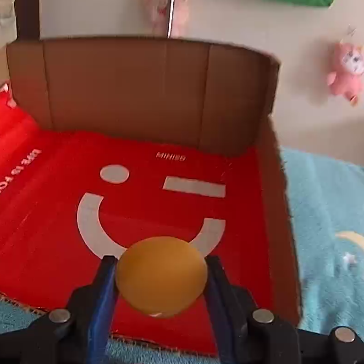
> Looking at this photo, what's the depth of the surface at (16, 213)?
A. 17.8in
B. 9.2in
B
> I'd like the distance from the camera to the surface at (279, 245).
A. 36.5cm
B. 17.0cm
B
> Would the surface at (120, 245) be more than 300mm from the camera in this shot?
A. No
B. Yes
A
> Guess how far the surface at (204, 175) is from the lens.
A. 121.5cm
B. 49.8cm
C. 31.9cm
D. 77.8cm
C
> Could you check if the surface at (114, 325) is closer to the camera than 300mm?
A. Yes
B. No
A
